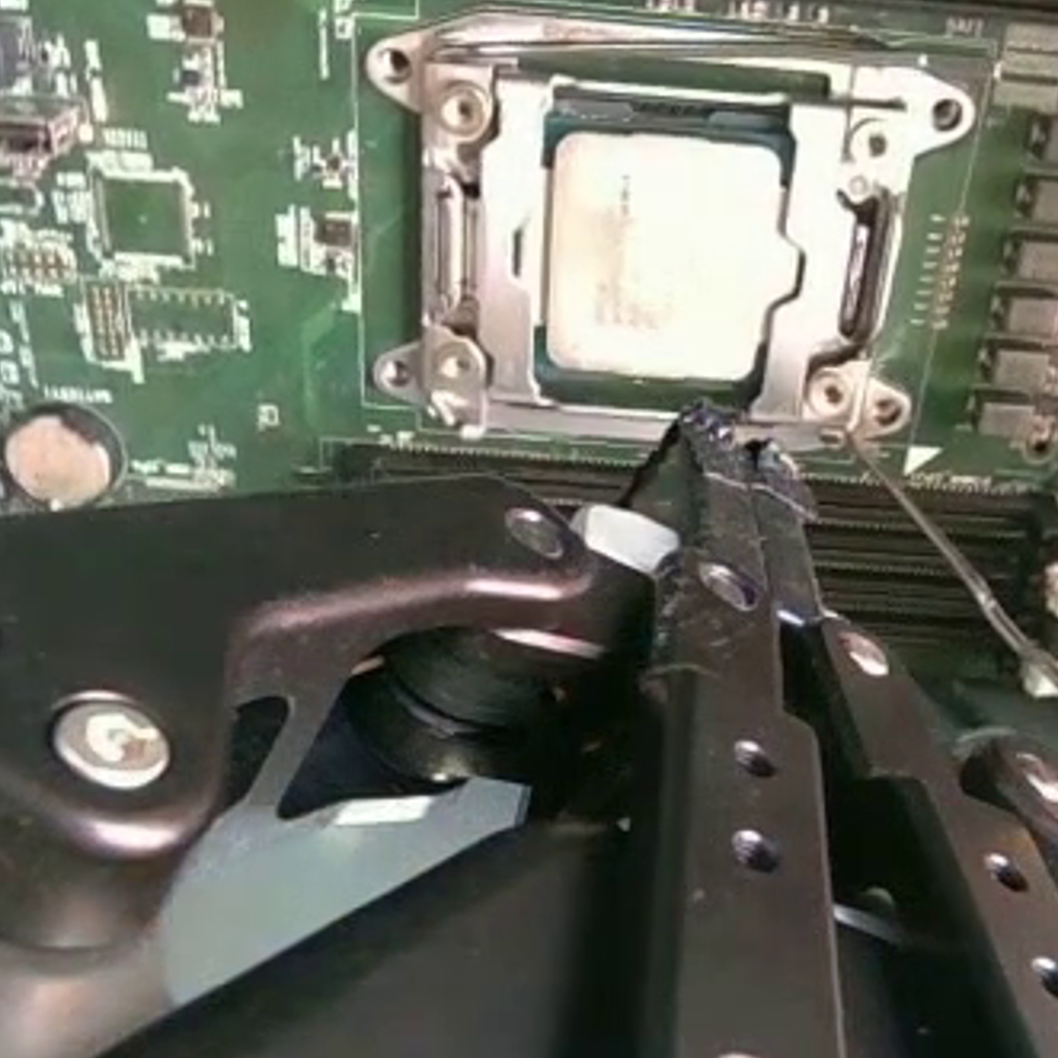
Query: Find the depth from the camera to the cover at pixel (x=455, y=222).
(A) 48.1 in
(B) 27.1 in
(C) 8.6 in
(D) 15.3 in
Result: C
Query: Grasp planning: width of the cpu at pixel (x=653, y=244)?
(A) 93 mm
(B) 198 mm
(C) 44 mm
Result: C
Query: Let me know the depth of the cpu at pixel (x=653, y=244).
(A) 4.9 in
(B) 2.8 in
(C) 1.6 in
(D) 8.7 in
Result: D
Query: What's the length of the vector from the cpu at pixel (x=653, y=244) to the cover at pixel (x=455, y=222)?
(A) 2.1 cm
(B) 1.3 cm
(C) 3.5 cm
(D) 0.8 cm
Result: C
